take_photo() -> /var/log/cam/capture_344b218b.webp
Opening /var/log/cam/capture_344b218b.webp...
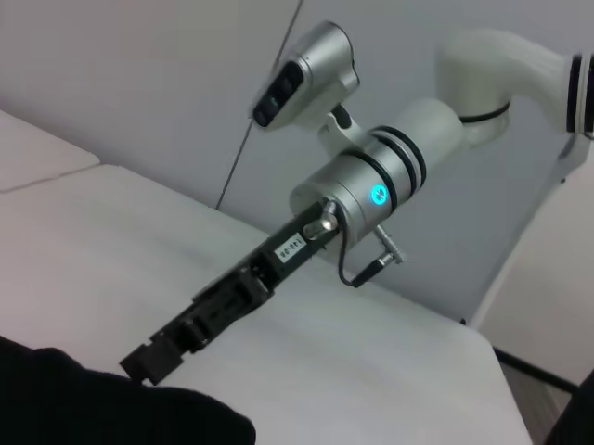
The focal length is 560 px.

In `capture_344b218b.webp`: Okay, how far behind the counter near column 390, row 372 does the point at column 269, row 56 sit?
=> Approx. 6.3 inches.
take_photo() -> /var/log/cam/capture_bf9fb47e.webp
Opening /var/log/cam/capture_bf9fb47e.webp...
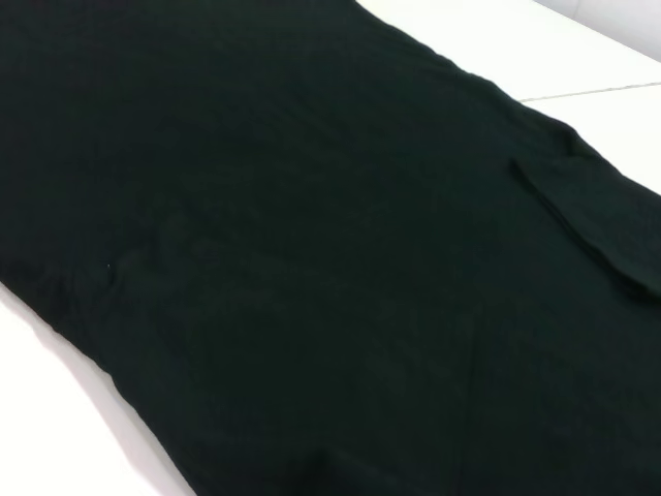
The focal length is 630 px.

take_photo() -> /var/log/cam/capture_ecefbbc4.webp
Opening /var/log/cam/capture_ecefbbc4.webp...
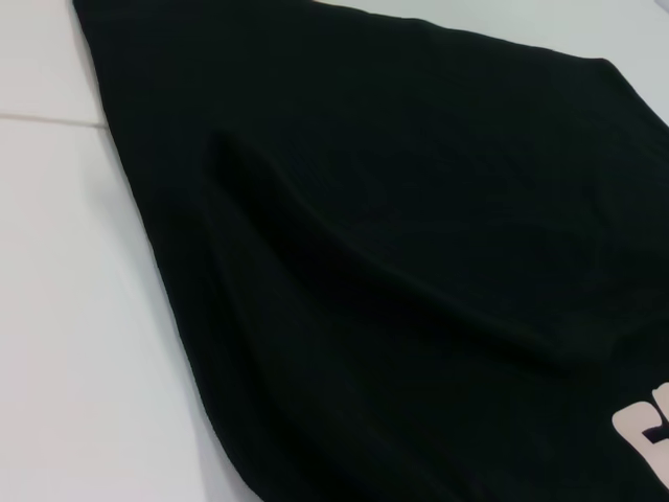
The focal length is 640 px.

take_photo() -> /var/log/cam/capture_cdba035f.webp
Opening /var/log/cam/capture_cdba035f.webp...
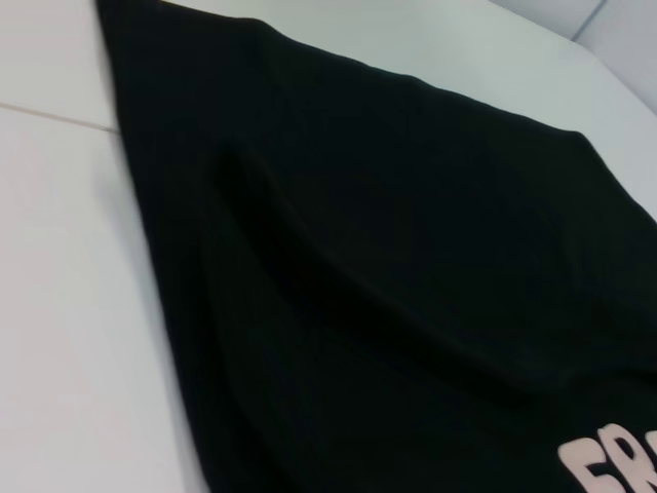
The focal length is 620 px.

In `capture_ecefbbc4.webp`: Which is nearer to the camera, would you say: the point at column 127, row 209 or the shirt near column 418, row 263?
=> The point at column 127, row 209.
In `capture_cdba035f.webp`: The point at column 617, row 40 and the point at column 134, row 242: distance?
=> Approx. 40.5 inches.
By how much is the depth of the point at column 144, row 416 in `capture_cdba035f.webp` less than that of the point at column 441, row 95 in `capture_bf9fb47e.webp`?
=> 14.7 inches.
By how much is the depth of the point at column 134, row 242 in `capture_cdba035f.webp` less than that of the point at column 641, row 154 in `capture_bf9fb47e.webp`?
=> 12.6 inches.
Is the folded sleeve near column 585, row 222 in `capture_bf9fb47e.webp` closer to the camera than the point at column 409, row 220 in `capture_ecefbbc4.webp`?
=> No.
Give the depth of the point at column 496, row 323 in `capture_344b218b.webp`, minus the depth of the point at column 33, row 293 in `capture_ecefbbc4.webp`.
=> 73.1 inches.
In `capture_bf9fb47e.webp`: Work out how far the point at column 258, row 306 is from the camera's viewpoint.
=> Approx. 12.3 inches.
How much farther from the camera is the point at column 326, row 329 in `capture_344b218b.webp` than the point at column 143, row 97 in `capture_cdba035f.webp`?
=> 8.8 inches.
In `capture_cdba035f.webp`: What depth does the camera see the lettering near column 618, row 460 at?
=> Approx. 12.5 inches.
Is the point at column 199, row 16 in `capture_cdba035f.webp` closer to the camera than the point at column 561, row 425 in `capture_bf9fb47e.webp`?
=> No.
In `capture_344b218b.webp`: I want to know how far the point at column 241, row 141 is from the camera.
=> Approx. 29.1 inches.
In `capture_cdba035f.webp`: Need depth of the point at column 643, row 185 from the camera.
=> Approx. 26.5 inches.
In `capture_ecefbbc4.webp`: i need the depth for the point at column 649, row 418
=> Approx. 11.9 inches.
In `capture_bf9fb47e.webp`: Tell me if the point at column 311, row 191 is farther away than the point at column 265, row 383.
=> Yes.
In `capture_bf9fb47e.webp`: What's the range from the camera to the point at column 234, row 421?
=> Approx. 10.1 inches.
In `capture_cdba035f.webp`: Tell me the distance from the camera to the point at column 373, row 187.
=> Approx. 15.6 inches.
